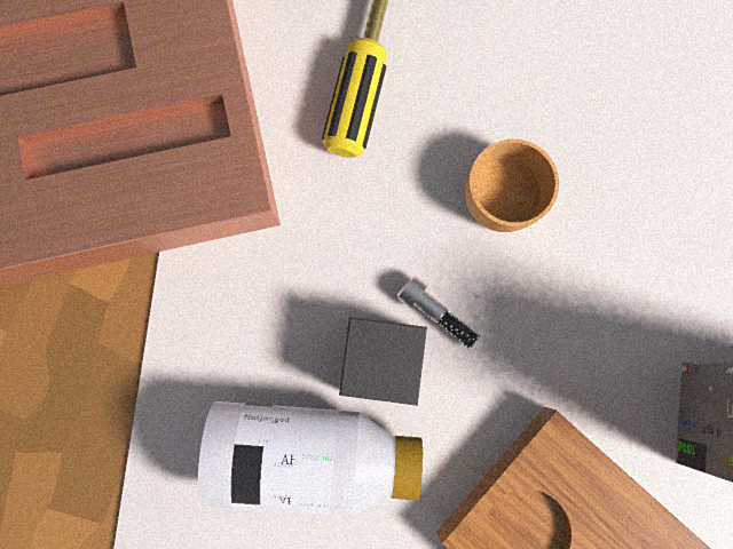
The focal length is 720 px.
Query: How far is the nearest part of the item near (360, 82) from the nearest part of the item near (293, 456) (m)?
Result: 0.133
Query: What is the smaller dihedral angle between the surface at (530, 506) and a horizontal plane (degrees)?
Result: 0
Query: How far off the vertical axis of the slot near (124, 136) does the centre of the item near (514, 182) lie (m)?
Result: 0.196
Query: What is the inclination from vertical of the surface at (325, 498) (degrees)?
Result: 58
